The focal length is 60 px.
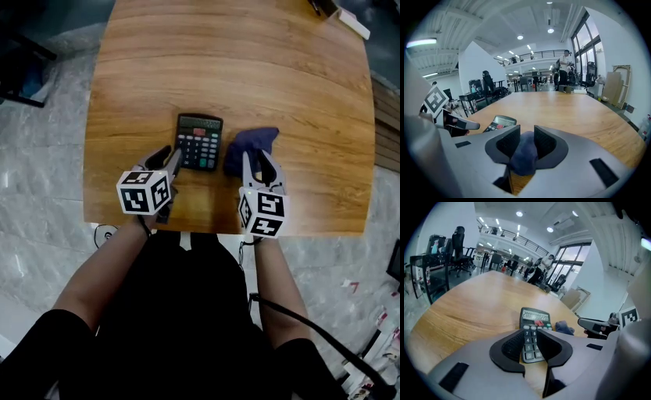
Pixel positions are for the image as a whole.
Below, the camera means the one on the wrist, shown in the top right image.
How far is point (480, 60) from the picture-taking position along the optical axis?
8.027 ft

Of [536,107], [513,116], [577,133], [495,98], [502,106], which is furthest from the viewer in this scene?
[495,98]

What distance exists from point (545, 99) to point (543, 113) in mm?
227

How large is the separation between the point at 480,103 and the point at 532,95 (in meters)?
2.536

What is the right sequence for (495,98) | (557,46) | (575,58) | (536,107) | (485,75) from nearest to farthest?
1. (536,107)
2. (485,75)
3. (495,98)
4. (575,58)
5. (557,46)

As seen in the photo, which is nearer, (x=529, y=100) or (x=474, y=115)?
(x=474, y=115)

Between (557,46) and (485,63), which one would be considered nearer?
(485,63)

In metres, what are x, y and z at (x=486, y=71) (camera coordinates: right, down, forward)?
(-1.273, -0.826, 1.522)

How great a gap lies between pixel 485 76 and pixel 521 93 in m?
1.561

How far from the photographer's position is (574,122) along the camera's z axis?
0.203 meters

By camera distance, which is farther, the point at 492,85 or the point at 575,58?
the point at 575,58

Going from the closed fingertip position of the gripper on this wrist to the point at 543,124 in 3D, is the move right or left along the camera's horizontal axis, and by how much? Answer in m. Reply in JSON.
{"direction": "right", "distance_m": 0.078}

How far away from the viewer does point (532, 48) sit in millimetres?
5348

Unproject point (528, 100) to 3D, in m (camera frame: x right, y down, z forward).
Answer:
(0.006, 0.021, 0.548)

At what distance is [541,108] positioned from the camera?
1.190 feet

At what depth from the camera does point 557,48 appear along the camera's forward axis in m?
4.554

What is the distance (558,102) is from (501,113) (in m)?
0.429

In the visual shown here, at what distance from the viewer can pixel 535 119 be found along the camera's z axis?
274 mm

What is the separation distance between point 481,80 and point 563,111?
12.424 ft

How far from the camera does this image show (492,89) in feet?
5.828

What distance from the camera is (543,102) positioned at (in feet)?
1.477

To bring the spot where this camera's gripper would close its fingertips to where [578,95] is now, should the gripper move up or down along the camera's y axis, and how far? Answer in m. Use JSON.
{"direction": "up", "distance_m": 0.070}

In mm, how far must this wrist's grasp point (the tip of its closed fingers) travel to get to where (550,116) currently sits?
217

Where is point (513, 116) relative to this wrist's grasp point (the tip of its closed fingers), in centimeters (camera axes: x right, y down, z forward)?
(-7.0, 5.2, 21.1)

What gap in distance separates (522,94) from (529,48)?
7198 mm

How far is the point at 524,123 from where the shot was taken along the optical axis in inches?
9.96

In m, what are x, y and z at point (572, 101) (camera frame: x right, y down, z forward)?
(0.365, 0.028, 0.403)
